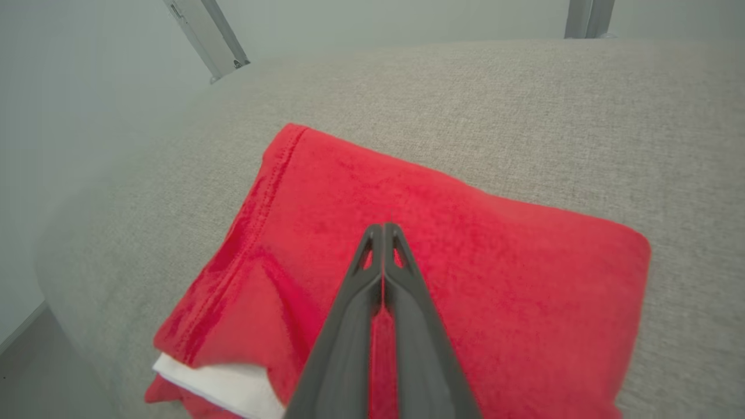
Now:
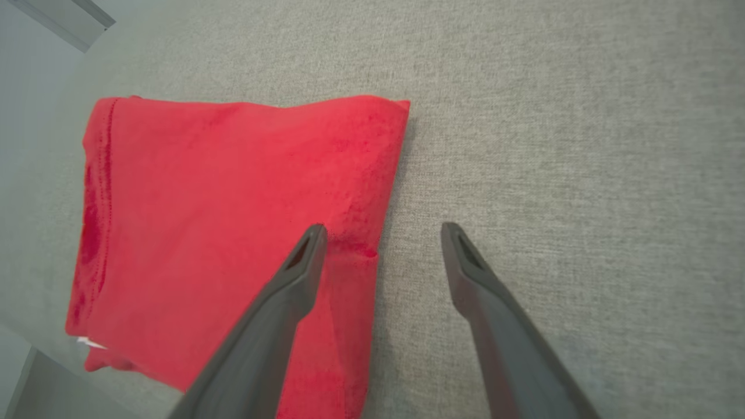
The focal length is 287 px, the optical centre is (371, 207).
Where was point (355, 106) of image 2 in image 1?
[609, 228]
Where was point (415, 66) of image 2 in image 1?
[633, 198]
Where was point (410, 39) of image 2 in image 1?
[621, 169]
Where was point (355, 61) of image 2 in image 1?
[555, 171]
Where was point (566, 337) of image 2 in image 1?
out of view
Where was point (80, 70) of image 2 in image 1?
[222, 88]
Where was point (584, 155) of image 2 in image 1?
out of view
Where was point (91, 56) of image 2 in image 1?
[237, 80]
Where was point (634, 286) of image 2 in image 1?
out of view
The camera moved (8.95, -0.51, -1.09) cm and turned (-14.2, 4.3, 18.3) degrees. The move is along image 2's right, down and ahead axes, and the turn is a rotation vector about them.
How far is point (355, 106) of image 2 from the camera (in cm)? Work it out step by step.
Match in image 1: (609, 228)
Lens distortion: small
Corrected for the turn = (609, 228) rotated by (14.2, -4.3, -18.3) degrees = (568, 86)
Disparity in x = 568 - 355 = 213 px
Pixels from centre = 568 - 371 = 197 px
Depth = (focal length · move right - pixels from centre · move ahead) / disparity = (287 · 8.95 - 197 · (-1.09)) / 213 = (2568.65 - (-214.73)) / 213 = 2783.38 / 213 = 13.1 cm
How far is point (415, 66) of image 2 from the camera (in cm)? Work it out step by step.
Match in image 1: (633, 198)
Lens distortion: too large to triangulate
Depth ≈ 15.8 cm
